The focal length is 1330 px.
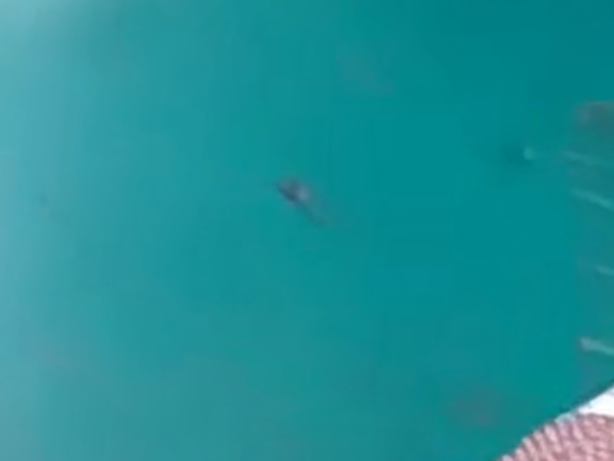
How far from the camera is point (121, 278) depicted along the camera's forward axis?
1.403ft

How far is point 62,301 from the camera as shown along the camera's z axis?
0.420 m

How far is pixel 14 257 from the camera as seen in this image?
0.432 m

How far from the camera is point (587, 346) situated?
0.407 meters

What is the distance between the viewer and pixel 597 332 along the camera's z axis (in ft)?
1.347

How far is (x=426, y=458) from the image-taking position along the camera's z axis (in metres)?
0.382

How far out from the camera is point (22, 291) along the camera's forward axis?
0.423 meters

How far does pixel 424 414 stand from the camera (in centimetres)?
39.4

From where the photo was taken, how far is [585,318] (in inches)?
16.32
